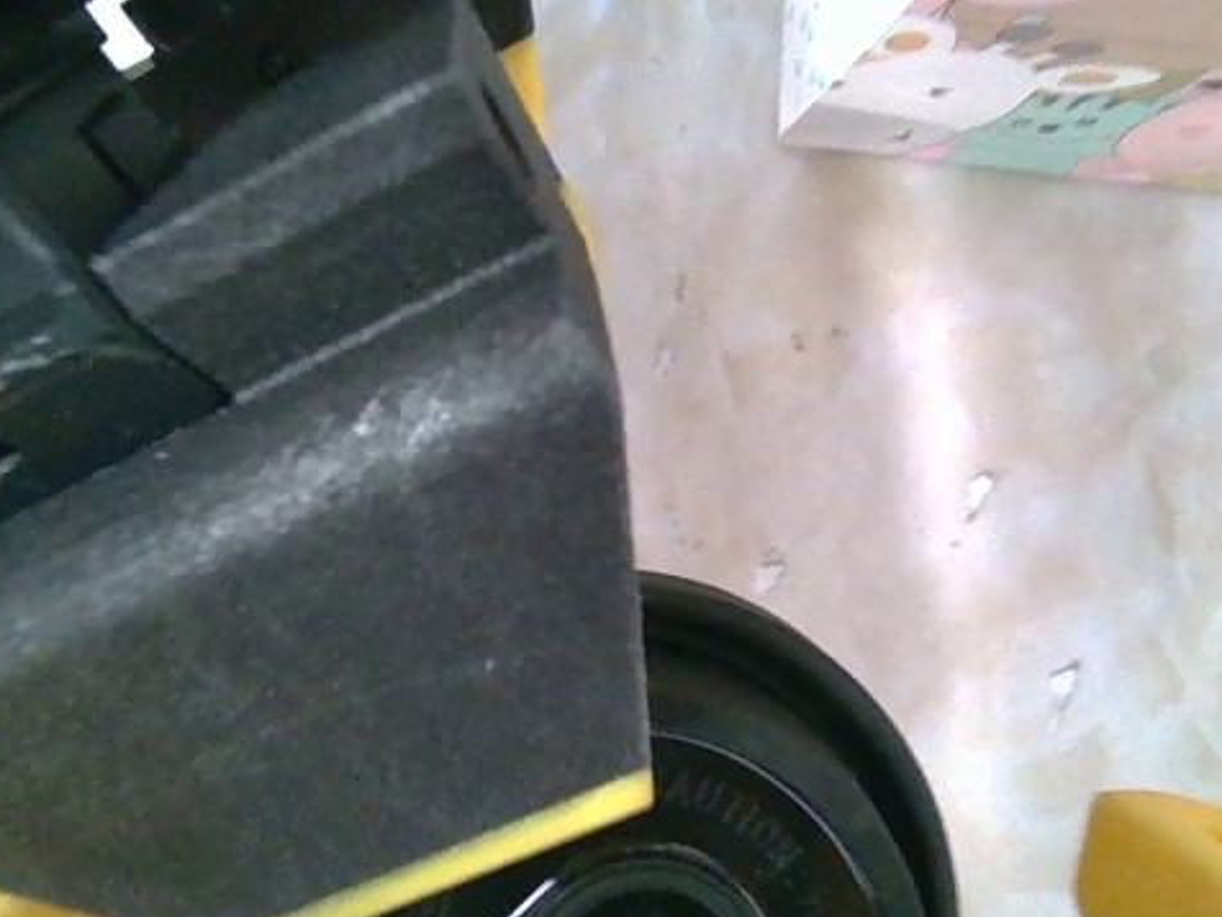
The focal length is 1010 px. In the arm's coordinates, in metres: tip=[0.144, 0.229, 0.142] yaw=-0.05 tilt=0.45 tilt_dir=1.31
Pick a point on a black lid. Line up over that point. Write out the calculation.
Black lid: at (745, 890)
Where the gripper would land: (568, 615)
Gap right in the image ≈ 0.015 m
Gap up in the image ≈ -0.013 m
Image right, in the arm's axes = (cos(yaw), sin(yaw)) = (cos(-0.05), sin(-0.05)) = (0.999, -0.050)
Image up, in the arm's axes = (-sin(yaw), cos(yaw)) = (0.050, 0.999)
Move = gap right · image right + gap up · image up = 0.015 · (0.999, -0.050) + (-0.013) · (0.050, 0.999) = (0.014, -0.014) m
Target = tip + move = (0.144, 0.229) + (0.014, -0.014) = (0.158, 0.215) m
Distance to move = √(0.014² + (-0.014)²) = 0.01980 m
Lined up before moving (within 0.02 m)? 0.01980 < 0.02, so yes
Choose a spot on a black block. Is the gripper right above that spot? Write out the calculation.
Black block: at (319, 479)
Where the gripper would land: (568, 615)
Gap right in the image ≈ -0.020 m
Gap up in the image ≈ 0.035 m
Image right, in the arm's axes = (cos(yaw), sin(yaw)) = (cos(-0.05), sin(-0.05)) = (0.999, -0.050)
Image up, in the arm's axes = (-sin(yaw), cos(yaw)) = (0.050, 0.999)
Move = gap right · image right + gap up · image up = -0.020 · (0.999, -0.050) + 0.035 · (0.050, 0.999) = (-0.018, 0.036) m
Target = tip + move = (0.144, 0.229) + (-0.018, 0.036) = (0.126, 0.265) m
Distance to move = √((-0.018)² + 0.036²) = 0.040 m
Lined up (within 0.02 m)? 0.040 ≥ 0.02, so no
